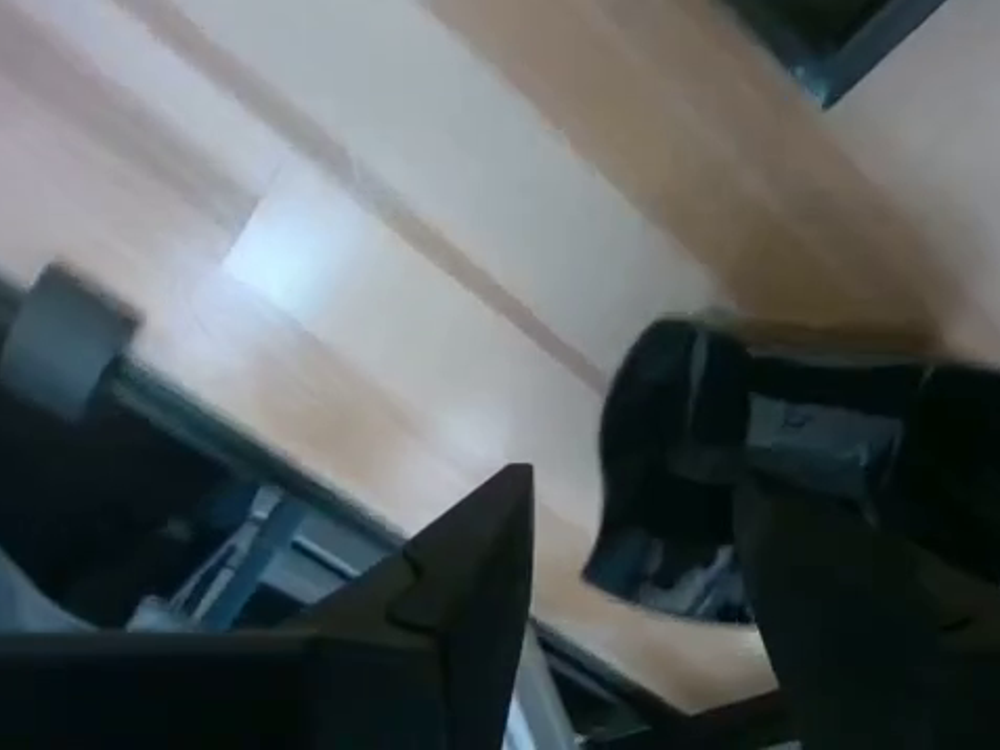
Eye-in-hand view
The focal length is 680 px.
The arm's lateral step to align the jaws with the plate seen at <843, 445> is 0.047 m to the right.
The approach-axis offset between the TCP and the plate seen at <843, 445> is 0.034 m.
